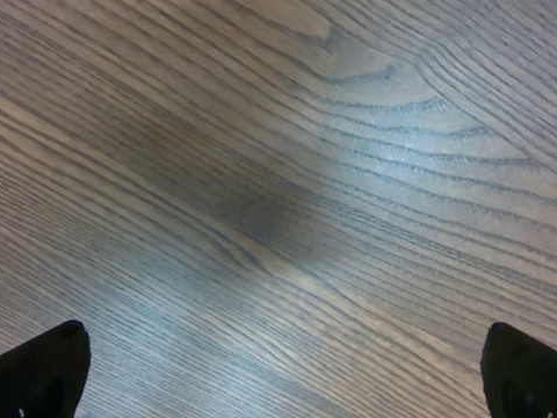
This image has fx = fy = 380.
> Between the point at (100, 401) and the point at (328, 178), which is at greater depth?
the point at (100, 401)
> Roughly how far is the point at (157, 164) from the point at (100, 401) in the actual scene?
16.4 cm
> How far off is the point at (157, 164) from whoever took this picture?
21.4 cm
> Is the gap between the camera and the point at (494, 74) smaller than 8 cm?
no
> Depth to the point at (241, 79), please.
20.4 cm
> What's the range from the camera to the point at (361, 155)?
21.2 cm
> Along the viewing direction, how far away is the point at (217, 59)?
20.1 cm
